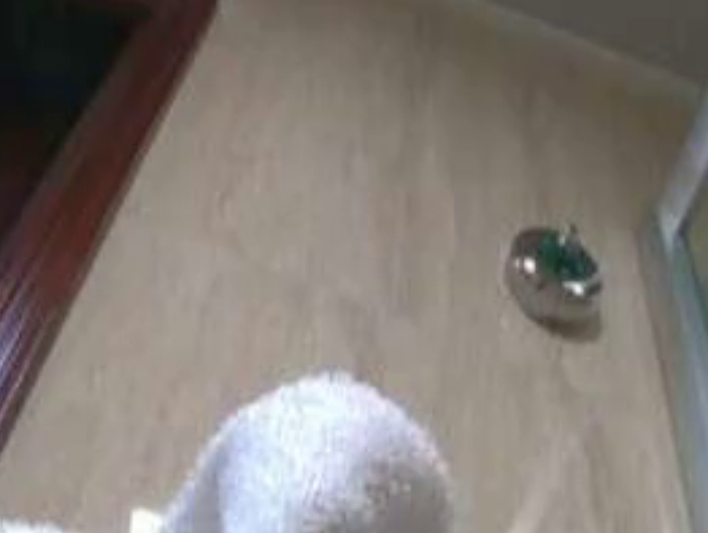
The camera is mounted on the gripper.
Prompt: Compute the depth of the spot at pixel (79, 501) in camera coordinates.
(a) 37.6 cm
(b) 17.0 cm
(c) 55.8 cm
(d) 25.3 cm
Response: c

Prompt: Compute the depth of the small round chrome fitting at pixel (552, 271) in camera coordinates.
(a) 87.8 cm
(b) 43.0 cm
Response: a

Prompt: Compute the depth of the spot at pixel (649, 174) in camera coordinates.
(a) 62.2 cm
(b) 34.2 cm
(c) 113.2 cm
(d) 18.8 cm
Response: c

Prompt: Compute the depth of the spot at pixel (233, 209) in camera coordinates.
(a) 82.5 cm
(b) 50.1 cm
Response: a

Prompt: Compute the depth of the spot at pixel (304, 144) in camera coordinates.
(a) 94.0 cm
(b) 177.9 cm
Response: a

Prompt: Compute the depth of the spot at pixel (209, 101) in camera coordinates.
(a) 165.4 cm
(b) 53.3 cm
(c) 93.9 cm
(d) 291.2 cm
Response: c

